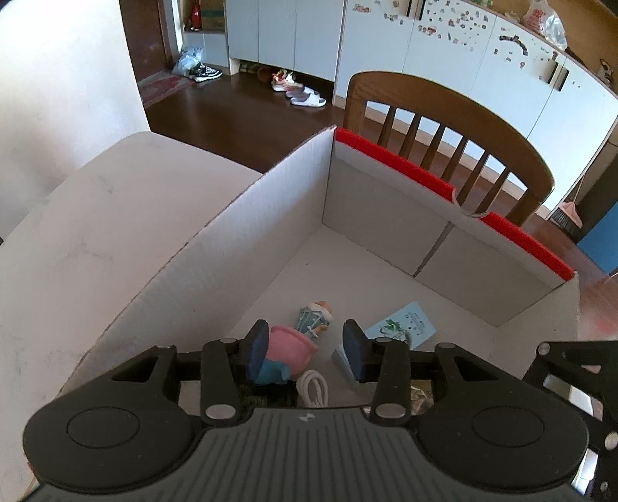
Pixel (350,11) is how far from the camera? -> ~45.8 inches
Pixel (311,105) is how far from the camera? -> ~69.4 inches
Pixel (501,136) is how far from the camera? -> ~15.8 inches
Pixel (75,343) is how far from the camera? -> ~7.3 inches
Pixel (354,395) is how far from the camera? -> ~7.0 inches
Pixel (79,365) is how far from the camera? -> ~3.3 inches
